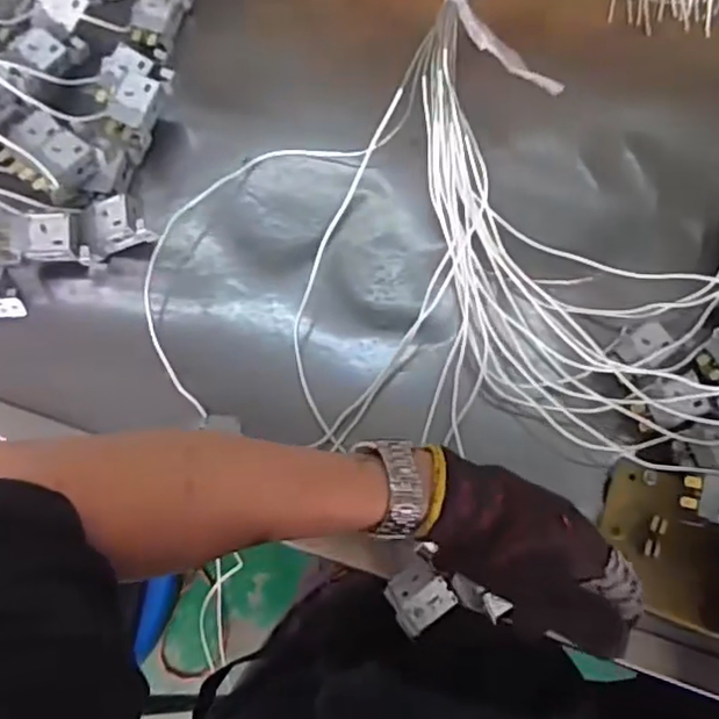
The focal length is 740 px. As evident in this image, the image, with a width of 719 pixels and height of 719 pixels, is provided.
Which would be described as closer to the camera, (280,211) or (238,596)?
(280,211)

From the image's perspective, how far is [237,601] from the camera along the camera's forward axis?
126.2cm

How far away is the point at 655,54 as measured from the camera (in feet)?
2.192

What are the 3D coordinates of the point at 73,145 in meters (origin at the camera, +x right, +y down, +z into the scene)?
(-0.220, -0.164, 0.586)

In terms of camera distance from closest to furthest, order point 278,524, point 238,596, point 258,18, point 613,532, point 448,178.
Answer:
point 278,524
point 613,532
point 448,178
point 258,18
point 238,596

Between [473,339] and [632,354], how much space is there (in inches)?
4.68

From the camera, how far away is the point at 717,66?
0.655m

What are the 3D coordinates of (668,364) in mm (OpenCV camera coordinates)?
(231, 4, 544)

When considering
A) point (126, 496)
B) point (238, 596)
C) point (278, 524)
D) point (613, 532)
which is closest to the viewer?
point (126, 496)

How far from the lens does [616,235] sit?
23.75 inches

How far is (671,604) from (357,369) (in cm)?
27.7

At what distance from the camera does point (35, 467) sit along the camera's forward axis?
1.121 ft

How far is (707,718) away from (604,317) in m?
0.328

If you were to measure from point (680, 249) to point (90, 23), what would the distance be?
528mm

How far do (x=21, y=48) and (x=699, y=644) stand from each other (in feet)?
2.205

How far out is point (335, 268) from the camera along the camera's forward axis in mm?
605

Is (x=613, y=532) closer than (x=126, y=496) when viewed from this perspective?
No

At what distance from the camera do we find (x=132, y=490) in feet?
1.152

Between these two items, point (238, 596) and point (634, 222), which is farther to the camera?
point (238, 596)

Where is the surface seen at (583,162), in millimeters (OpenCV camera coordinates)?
(194, -170, 640)

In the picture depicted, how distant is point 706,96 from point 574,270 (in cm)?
20.9

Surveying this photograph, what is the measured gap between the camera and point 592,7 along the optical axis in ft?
2.221

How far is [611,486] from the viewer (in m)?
0.525
